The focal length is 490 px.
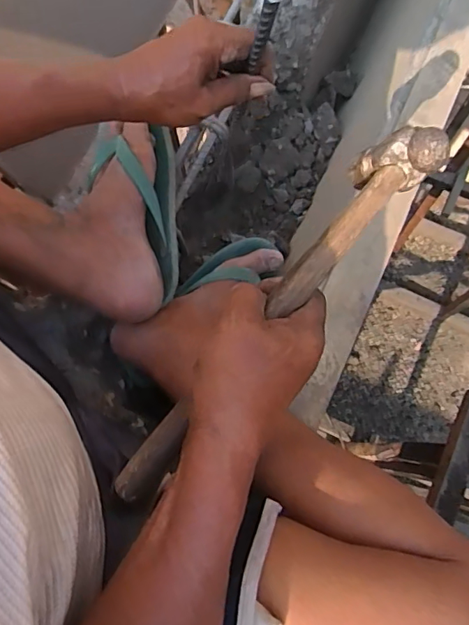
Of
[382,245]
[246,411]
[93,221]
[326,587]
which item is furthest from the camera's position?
[382,245]

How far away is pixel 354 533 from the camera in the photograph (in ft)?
1.121

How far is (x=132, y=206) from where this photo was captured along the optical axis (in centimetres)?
51.5

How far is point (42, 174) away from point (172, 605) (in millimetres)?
763

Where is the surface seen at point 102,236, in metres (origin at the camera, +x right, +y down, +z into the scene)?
(-0.131, -0.076, 0.488)

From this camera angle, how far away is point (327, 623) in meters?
0.297

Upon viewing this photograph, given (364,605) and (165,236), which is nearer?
(364,605)

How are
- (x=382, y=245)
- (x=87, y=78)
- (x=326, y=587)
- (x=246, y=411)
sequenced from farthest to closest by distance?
(x=382, y=245)
(x=87, y=78)
(x=326, y=587)
(x=246, y=411)

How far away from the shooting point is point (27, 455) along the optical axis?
0.927 feet

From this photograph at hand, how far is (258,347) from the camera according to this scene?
290mm

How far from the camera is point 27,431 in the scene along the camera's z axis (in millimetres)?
291

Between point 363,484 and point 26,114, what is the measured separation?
0.369 m

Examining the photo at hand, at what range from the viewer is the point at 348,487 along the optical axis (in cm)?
36.4

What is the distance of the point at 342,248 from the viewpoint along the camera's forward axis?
0.326 metres

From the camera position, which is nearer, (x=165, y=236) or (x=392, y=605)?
(x=392, y=605)

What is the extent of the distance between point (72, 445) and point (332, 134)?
0.611 metres

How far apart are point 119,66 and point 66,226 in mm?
166

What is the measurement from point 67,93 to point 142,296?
20.0 cm

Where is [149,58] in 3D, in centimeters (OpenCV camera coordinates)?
(-6.7, -20.2, 38.5)

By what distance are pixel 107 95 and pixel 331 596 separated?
0.390 metres

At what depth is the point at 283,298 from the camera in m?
0.330

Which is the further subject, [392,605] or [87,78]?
[87,78]

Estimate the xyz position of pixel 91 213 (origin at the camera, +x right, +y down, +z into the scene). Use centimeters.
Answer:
(-14.4, -10.1, 49.4)
